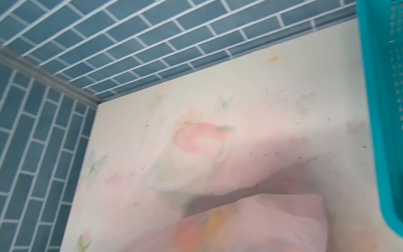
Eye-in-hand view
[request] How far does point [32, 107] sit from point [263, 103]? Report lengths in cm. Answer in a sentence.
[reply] The distance is about 69.6 centimeters.
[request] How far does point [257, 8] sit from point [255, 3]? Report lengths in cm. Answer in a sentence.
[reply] The distance is about 1.0 centimeters.
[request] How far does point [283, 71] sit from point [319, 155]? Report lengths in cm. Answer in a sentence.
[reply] The distance is about 19.6 centimeters.
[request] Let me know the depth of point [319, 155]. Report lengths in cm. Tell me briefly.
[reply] 37.2 centimeters or so.
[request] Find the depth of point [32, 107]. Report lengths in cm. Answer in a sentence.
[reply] It's 80.2 centimeters away.
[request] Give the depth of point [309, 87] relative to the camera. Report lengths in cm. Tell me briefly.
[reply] Maybe 43.4 centimeters.
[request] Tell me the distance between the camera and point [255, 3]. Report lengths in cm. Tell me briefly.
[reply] Depth: 48.8 centimeters.
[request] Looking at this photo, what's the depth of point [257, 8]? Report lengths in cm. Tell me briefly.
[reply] 49.5 centimeters, roughly.
